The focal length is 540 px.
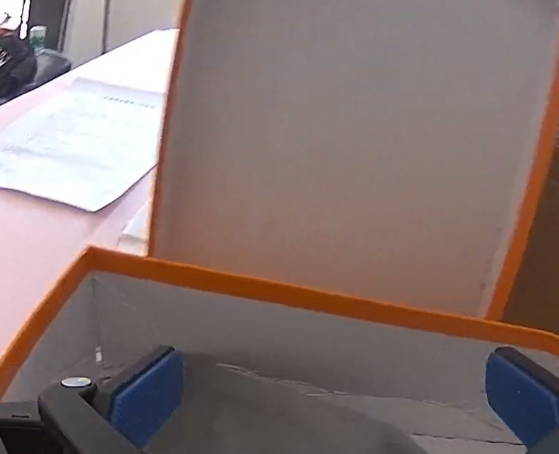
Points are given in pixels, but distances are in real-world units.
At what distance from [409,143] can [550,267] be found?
6.13 inches

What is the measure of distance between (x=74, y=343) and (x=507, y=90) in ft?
0.919

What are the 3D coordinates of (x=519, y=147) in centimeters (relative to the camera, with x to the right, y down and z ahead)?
(14.2, -4.8, 29.6)

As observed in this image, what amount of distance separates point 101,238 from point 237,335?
0.198m

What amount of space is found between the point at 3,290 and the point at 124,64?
1.753 ft

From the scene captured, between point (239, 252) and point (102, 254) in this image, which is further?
point (239, 252)

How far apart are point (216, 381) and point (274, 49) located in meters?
0.189

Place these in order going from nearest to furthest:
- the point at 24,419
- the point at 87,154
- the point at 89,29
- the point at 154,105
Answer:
1. the point at 24,419
2. the point at 87,154
3. the point at 154,105
4. the point at 89,29

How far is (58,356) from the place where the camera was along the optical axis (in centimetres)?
25.2

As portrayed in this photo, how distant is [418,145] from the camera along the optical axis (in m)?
0.309

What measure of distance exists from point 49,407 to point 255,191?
0.247m

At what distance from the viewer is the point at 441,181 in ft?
1.029

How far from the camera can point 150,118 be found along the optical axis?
650 millimetres

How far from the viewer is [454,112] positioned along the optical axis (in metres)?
0.298

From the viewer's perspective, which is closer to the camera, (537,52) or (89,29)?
(537,52)

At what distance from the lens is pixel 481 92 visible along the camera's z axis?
291 mm

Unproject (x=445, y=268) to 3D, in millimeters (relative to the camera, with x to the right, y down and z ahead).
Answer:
(103, 26, 327)

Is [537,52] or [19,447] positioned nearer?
[19,447]

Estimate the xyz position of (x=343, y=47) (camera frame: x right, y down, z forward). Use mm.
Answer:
(35, -100, 290)

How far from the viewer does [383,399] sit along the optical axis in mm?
312

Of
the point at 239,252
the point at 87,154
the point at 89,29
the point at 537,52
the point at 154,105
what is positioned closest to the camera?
the point at 537,52

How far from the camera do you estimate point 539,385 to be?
0.105m

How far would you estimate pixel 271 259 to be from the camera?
0.338 meters
